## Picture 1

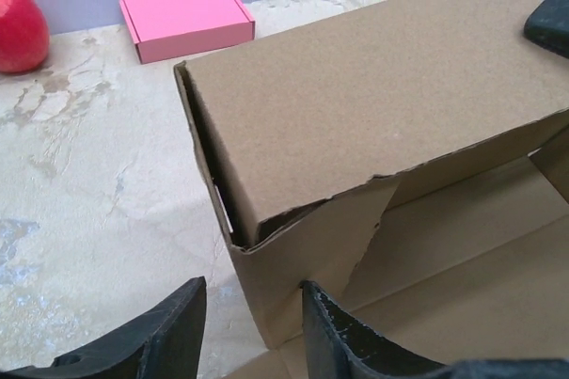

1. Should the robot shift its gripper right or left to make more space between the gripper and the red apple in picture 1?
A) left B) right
B
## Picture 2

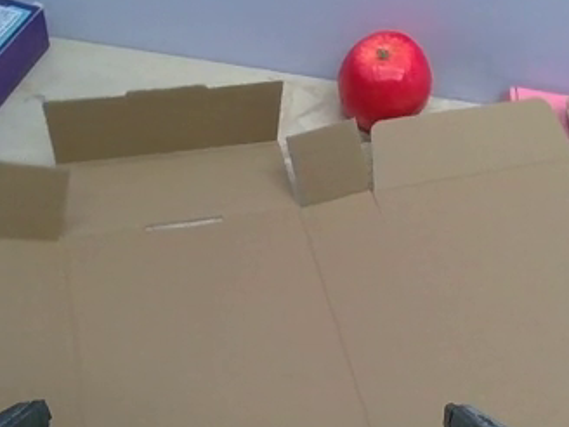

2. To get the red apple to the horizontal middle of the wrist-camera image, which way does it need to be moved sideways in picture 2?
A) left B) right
A
